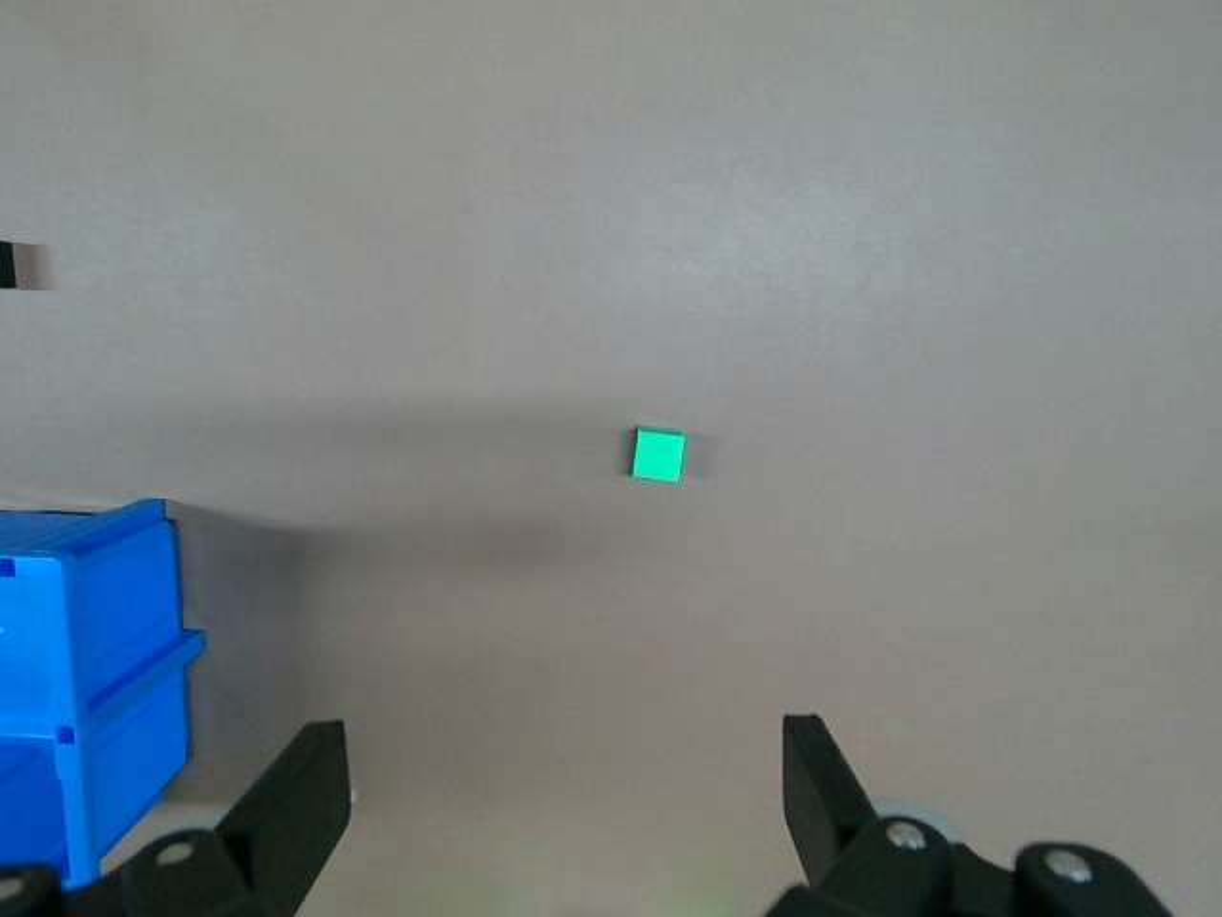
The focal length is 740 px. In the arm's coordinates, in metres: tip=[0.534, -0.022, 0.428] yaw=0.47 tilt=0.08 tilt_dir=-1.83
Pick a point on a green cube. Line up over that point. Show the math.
Green cube: pixel (659, 447)
Going straight down, the gripper lands at: (625, 441)
Gap right in the picture ≈ 0.027 m
Gap up in the picture ≈ 0.000 m
Picture right, in the arm's axes = (cos(yaw), sin(yaw)) = (cos(0.47), sin(0.47)) = (0.892, 0.453)
Picture up, in the arm's axes = (-sin(yaw), cos(yaw)) = (-0.453, 0.892)
Move = gap right * picture right + gap up * picture up = 0.027 * (0.892, 0.453) + 0.000 * (-0.453, 0.892) = (0.024, 0.012) m
New position = tip + move = (0.534, -0.022) + (0.024, 0.012) = (0.558, -0.010) m
Distance to move = sqrt(0.024^2 + 0.012^2) = 0.027 m
Lined up before the move (within 0.02 m)? 0.027 >= 0.02, so no
